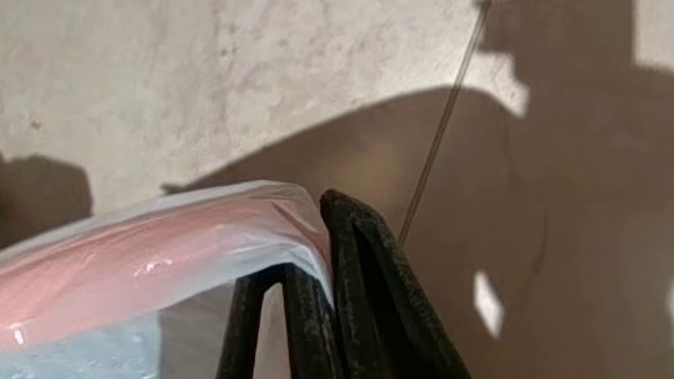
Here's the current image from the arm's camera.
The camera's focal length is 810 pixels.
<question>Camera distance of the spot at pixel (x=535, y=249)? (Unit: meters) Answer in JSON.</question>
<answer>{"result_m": 0.411}</answer>
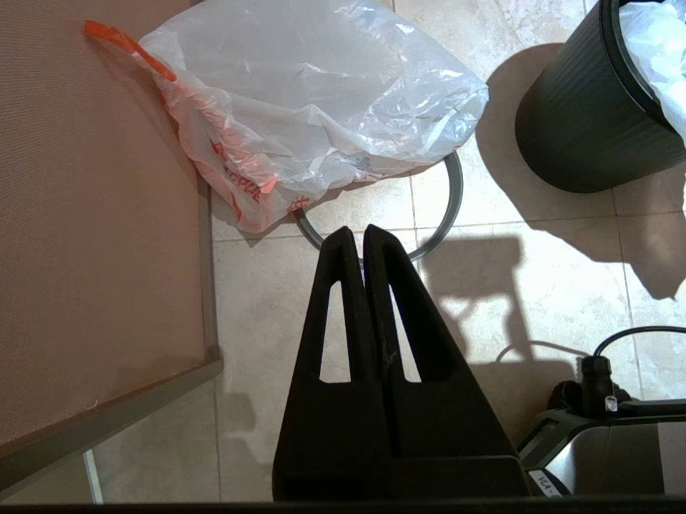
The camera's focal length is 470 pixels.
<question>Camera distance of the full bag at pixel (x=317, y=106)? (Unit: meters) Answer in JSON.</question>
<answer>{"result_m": 0.576}</answer>
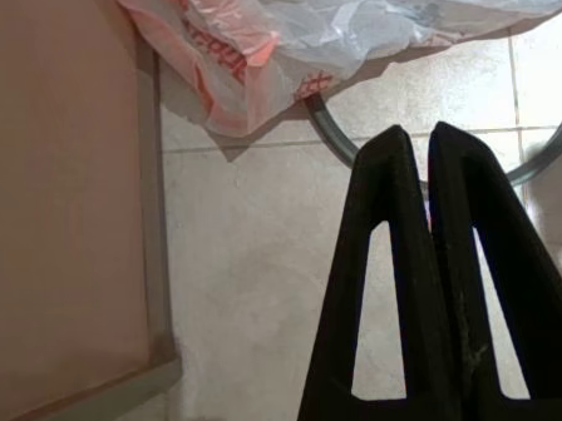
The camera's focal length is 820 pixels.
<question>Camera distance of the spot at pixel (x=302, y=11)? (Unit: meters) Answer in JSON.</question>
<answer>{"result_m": 0.532}</answer>
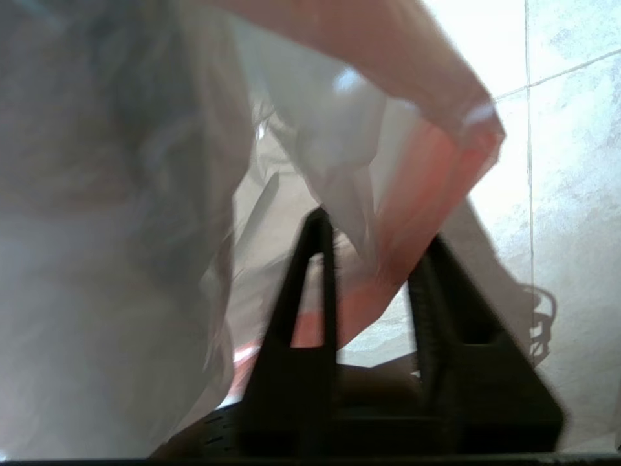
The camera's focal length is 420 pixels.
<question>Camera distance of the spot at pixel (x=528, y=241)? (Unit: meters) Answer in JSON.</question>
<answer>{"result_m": 0.486}</answer>
